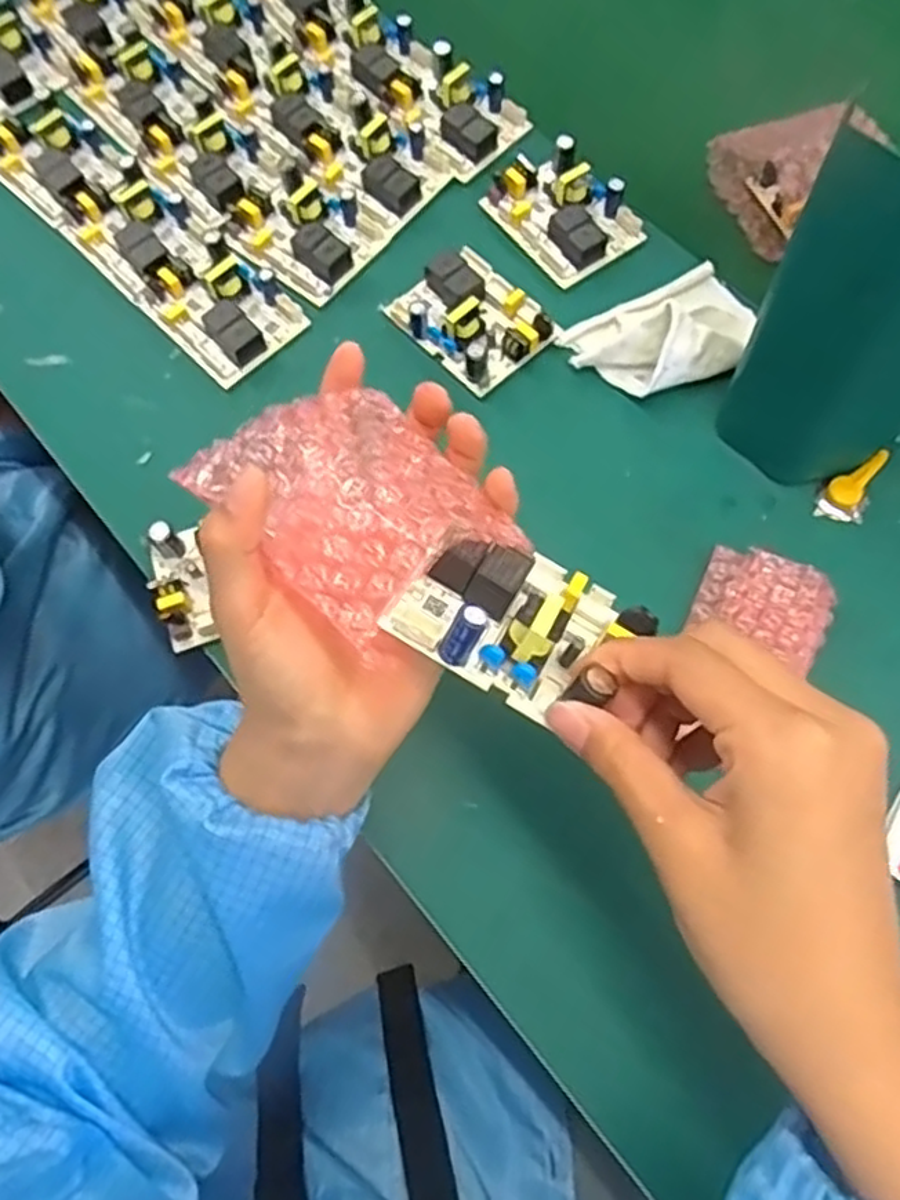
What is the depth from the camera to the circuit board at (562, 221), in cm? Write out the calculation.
Edge pixels: (516, 155), (617, 260)
Physical size parallel to the image plane ~ 8.3 cm
Size in the image = sqrt((617 - 516)**2 + (260 - 155)**2) = 146 px
Focal length ~ 850 px
Distance = focal length * physical size / size in the image = 850 * 8.3 / 146 = 48.3 cm
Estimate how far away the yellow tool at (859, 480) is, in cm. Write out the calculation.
Edge pixels: (883, 448), (843, 511)
Physical size parallel to the image plane ~ 3.7 cm
Size in the image = sqrt((883 - 843)**2 + (511 - 448)**2) = 75 px
Distance = focal length * physical size / size in the image = 850 * 3.7 / 75 = 41.9 cm
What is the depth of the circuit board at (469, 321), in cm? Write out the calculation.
Edge pixels: (427, 265), (533, 358)
Physical size parallel to the image plane ~ 7.6 cm
Size in the image = sqrt((533 - 427)**2 + (358 - 265)**2) = 141 px
Distance = focal length * physical size / size in the image = 850 * 7.6 / 141 = 45.8 cm
